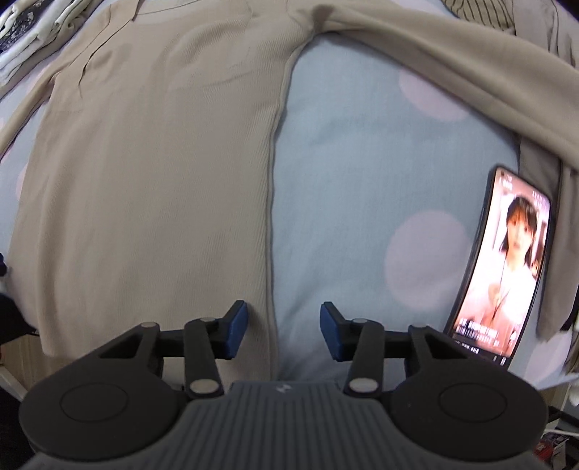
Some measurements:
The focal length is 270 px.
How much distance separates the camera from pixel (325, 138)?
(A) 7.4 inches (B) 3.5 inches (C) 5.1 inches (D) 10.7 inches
A
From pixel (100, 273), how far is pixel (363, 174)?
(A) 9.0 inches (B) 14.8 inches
A
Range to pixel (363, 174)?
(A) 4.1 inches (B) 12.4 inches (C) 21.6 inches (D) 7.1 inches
D
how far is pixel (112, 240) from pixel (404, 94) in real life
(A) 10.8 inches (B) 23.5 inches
A
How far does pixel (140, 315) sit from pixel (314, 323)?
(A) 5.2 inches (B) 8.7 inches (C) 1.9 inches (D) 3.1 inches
A
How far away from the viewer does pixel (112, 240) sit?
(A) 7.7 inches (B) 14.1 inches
A
